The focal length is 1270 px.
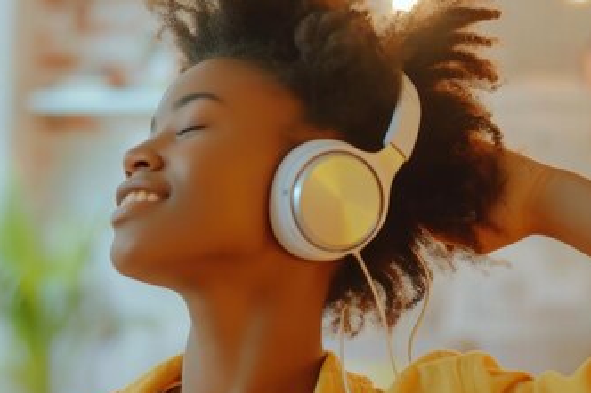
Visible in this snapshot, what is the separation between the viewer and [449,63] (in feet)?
3.39

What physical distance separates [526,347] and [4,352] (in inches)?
70.7

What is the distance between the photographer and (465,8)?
1.03m

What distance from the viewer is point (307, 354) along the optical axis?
40.5 inches

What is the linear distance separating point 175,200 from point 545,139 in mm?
3860

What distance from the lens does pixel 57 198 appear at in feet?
15.8

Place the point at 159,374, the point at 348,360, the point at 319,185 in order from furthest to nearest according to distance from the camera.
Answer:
1. the point at 348,360
2. the point at 159,374
3. the point at 319,185

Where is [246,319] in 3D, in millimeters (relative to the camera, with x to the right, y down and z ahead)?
(-39, 98, 1011)

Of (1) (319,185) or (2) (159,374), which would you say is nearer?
(1) (319,185)

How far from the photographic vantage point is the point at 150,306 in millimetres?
4747

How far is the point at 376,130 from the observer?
102 cm

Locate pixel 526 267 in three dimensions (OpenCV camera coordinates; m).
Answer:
(0.85, 0.26, 4.68)

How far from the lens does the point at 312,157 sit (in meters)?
0.93

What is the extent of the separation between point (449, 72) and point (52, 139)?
3919mm

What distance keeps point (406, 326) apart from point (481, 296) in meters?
0.36

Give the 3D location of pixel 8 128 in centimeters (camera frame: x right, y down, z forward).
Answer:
(-101, -24, 449)

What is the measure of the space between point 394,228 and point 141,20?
3.90m

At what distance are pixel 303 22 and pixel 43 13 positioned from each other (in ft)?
13.1

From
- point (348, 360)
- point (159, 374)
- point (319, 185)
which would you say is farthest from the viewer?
point (348, 360)

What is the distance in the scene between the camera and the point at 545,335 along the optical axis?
4.54 meters

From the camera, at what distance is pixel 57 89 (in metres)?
4.70

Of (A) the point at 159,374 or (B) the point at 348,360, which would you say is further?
(B) the point at 348,360

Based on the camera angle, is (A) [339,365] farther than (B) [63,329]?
No
